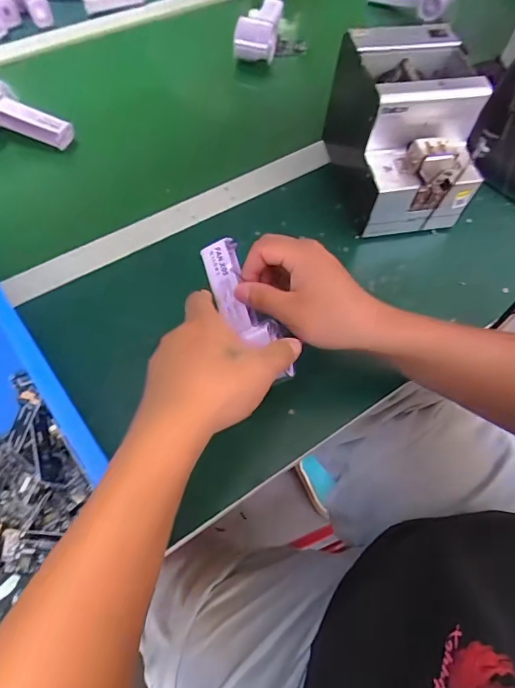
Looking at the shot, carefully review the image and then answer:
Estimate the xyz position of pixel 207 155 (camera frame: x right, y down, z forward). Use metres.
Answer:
(-0.135, -0.504, 1.187)

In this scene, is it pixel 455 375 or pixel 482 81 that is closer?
pixel 455 375

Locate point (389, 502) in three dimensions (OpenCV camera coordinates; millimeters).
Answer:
(152, 182, 509)

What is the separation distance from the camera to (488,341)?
390mm

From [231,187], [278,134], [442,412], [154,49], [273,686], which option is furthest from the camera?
[278,134]

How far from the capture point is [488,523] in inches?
17.03

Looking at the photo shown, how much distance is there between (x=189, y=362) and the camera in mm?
302

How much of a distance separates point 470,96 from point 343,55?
0.139m

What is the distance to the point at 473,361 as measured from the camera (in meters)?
0.389

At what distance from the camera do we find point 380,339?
1.234 ft

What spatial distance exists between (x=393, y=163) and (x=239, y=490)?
1.275 feet

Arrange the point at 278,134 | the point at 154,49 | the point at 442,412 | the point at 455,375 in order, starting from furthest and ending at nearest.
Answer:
the point at 278,134, the point at 154,49, the point at 442,412, the point at 455,375

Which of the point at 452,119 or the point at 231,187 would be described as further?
the point at 231,187

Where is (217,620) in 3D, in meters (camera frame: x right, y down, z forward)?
(-0.049, 0.338, 0.541)

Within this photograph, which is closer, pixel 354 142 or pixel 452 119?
pixel 452 119

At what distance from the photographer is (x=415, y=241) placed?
553 millimetres

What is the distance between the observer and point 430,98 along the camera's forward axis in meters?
0.448

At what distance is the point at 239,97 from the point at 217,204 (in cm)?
59.4

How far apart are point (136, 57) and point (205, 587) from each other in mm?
930

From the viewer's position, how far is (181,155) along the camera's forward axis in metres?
1.174

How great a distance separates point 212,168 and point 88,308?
859mm

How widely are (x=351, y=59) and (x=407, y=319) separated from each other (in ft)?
0.989

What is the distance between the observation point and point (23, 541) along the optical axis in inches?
12.62
